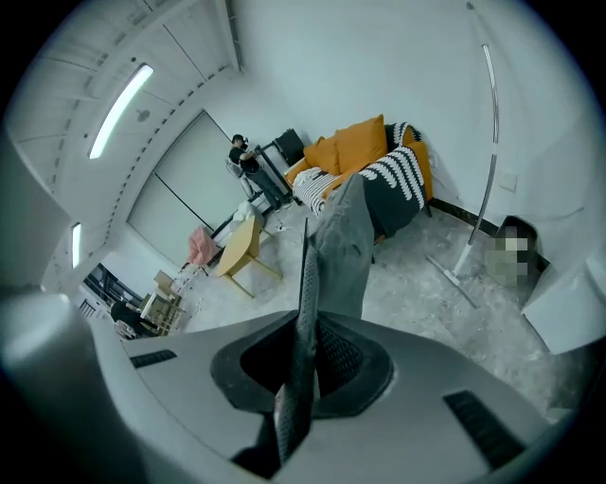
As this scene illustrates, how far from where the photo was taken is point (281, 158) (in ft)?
6.906

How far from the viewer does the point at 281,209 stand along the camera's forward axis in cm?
263.8

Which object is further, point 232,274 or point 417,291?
point 232,274

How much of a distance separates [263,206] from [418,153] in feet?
9.638

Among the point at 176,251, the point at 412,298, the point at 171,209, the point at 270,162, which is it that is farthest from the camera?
the point at 176,251

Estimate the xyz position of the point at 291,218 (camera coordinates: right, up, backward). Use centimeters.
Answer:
(-18.2, 38.2, -215.8)

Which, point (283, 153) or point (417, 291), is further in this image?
point (283, 153)

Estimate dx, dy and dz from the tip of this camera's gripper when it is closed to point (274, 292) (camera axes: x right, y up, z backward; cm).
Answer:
(-26.5, -40.6, -118.7)

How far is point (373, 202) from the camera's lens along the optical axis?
0.602 m

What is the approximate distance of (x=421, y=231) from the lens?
0.823 metres

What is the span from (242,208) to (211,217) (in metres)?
1.055

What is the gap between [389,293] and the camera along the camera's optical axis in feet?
2.356

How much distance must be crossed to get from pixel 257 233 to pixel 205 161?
242.7 centimetres

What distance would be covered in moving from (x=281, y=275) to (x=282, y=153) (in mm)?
1848

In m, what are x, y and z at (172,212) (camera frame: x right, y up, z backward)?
(-3.116, 0.760, -2.691)

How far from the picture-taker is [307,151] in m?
1.706

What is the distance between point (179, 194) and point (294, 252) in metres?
3.161

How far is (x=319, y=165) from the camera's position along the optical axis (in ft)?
5.164

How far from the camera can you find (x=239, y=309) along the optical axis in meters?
1.436

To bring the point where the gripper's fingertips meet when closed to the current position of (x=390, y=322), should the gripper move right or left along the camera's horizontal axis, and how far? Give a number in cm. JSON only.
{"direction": "right", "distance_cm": 45.7}

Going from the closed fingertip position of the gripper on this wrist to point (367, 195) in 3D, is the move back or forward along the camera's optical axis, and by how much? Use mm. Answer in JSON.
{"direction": "forward", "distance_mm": 483}

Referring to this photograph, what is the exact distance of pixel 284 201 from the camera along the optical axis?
2551 mm

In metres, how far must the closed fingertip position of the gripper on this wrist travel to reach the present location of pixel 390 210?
0.715

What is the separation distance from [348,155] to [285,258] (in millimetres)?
1155

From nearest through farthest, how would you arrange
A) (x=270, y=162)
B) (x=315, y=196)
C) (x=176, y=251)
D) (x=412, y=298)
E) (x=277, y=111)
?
(x=412, y=298)
(x=315, y=196)
(x=270, y=162)
(x=277, y=111)
(x=176, y=251)

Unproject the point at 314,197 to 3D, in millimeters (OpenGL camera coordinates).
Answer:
(102, 409, -1211)

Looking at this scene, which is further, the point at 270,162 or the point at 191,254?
the point at 191,254
